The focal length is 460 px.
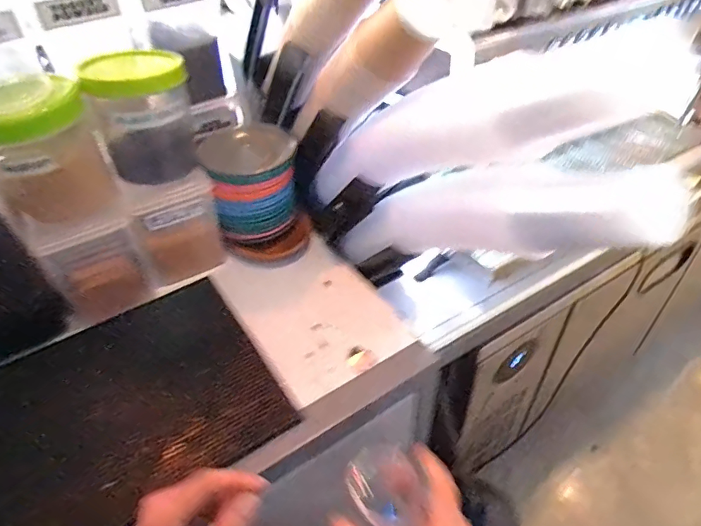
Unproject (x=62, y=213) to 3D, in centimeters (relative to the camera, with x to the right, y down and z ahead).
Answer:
(-37.5, -6.5, 60.5)

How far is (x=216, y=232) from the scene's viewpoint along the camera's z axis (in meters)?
0.75

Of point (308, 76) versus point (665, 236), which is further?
point (308, 76)

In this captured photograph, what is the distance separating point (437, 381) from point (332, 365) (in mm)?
265

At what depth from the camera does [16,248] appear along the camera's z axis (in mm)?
625

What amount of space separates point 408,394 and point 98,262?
18.87 inches

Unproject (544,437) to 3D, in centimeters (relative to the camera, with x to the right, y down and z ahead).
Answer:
(63.7, 57.3, 151.9)

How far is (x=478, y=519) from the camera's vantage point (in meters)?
1.01

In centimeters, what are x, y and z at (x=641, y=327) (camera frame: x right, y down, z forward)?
(95.7, 21.1, 152.0)

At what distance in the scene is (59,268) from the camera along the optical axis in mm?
639

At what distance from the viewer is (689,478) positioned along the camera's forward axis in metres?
1.40

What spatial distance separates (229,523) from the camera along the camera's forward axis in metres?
0.35

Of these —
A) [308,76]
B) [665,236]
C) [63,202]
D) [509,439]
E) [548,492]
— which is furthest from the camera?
[548,492]

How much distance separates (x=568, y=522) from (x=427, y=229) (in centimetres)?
126.3

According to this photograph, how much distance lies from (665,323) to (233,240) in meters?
1.44

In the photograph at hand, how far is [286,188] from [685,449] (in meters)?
1.52

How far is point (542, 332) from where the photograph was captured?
1.01 m

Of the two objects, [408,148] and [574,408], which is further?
[574,408]

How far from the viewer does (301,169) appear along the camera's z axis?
0.74 metres

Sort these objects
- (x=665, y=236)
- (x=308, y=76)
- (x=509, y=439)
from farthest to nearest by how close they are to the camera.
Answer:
(x=509, y=439), (x=308, y=76), (x=665, y=236)

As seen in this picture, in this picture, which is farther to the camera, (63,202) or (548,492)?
(548,492)

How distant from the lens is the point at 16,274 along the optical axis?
2.051ft

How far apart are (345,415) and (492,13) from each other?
539 millimetres
